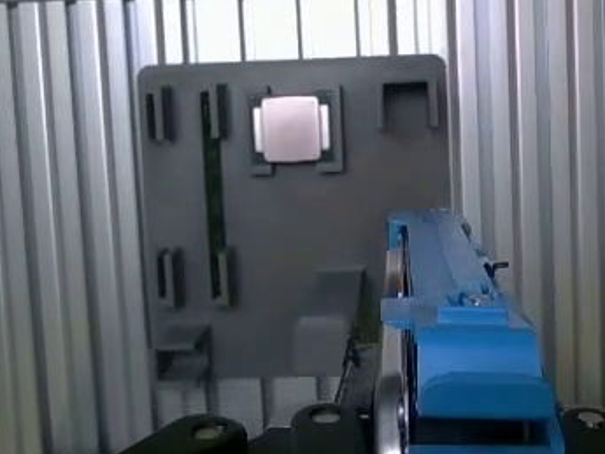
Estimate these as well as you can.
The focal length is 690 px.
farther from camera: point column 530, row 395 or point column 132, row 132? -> The more distant is point column 132, row 132.
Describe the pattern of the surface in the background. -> Vertical ridges
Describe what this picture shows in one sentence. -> A dark grey plate with raised holders and a small silver square part stands against a ridged metallic-looking background, with a blue mechanical piece in front at the lower right.
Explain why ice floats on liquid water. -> Ice is less dense than liquid water because water expands as it freezes.
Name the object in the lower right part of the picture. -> A blue mechanical part, probably a gripper finger
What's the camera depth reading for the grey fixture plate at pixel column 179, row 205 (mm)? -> Estimated at 478 millimetres.
